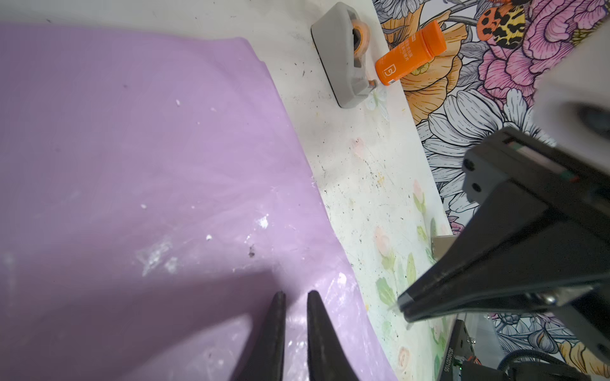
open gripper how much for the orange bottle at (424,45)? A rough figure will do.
Approximately 5 cm

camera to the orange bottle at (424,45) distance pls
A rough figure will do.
Approximately 37 cm

